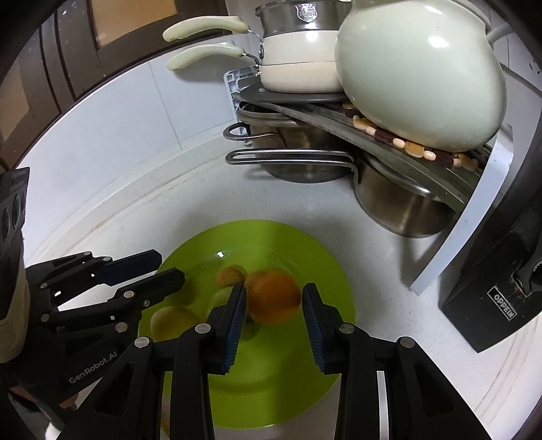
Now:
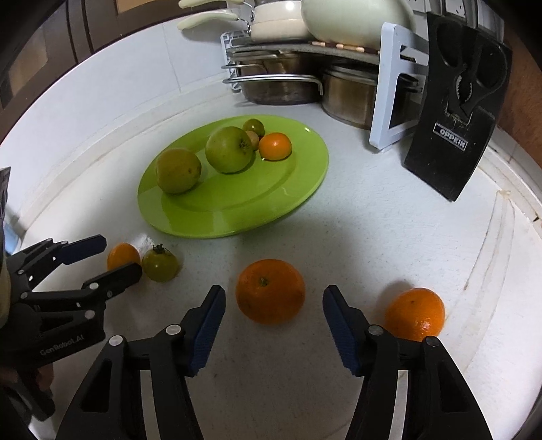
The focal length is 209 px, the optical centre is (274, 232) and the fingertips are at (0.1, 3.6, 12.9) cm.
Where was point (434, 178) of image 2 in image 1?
[469, 332]
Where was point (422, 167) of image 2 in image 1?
[459, 320]
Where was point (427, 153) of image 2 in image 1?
[470, 309]
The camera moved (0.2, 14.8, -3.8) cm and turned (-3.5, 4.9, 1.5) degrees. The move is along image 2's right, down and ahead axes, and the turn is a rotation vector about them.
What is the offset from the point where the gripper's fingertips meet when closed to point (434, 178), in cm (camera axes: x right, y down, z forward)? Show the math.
In image 1: (469, 332)
Lens distortion: too large to triangulate
Estimated depth ≈ 18.0 cm
Right of the camera ≈ 18.2 cm
Down from the camera ≈ -6.1 cm
From the fingertips = (right, down, depth) - fingertips = (18.2, -6.1, 18.0) - (0.1, 3.6, 12.9) = (18.1, -9.7, 5.1) cm
Would closing now pinch that exact spot? no
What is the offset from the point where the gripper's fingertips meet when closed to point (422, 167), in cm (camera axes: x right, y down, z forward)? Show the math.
In image 1: (459, 320)
Lens distortion: too large to triangulate
Estimated depth ≈ 18.8 cm
Right of the camera ≈ 17.1 cm
Down from the camera ≈ -7.5 cm
From the fingertips = (right, down, depth) - fingertips = (17.1, -7.5, 18.8) - (0.1, 3.6, 12.9) = (17.0, -11.1, 5.9) cm
Would closing now pinch that exact spot? no
